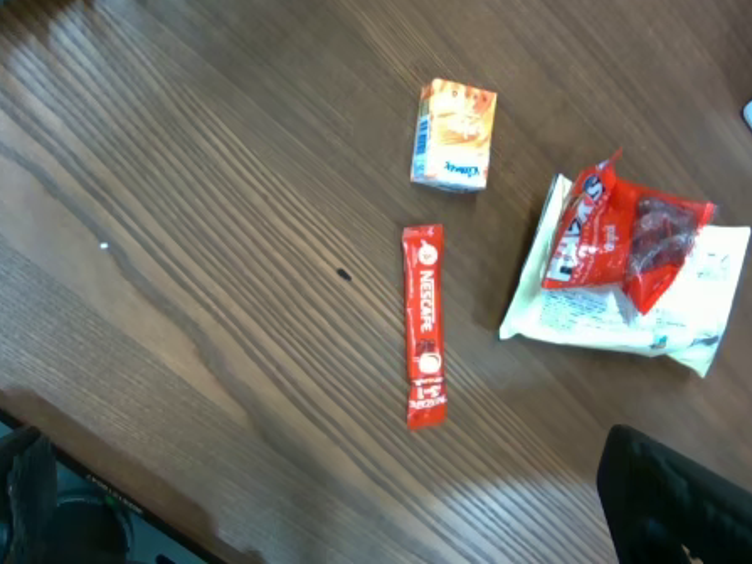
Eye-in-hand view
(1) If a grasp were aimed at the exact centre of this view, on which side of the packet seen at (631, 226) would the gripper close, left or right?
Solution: left
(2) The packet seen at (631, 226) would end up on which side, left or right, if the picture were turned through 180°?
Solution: left
